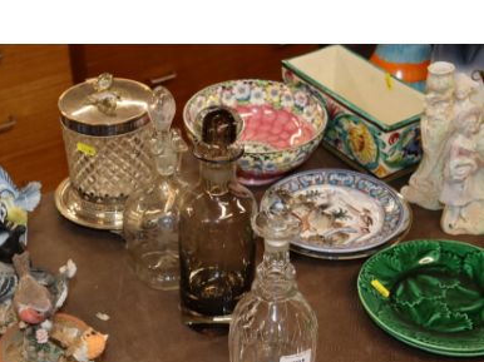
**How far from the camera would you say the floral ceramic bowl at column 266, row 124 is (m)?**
It's 1.83 m away.

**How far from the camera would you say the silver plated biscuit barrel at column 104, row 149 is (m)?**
It's 1.63 m away.

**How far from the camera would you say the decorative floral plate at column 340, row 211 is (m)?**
It's 1.68 m away.

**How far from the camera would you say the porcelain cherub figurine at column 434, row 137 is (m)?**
It's 1.61 m away.

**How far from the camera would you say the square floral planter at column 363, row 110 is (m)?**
It's 1.74 m away.

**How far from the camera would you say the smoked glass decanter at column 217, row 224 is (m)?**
It's 1.49 m away.

